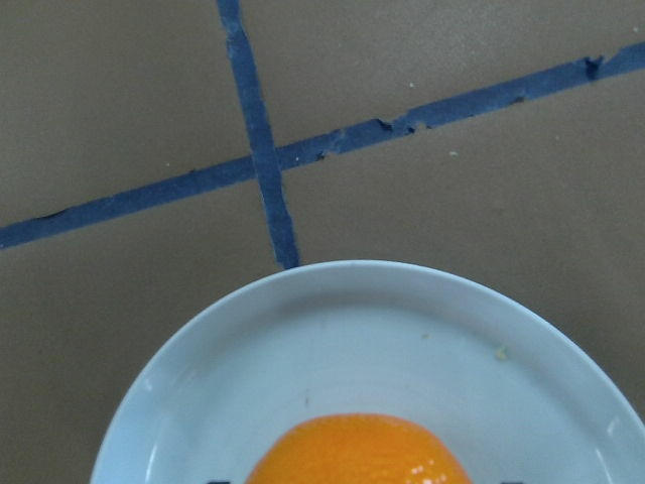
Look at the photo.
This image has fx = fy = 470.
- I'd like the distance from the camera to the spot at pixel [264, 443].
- Around 17 centimeters.
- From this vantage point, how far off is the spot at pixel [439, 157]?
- Roughly 18 centimeters.
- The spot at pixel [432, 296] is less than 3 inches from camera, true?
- Nope.
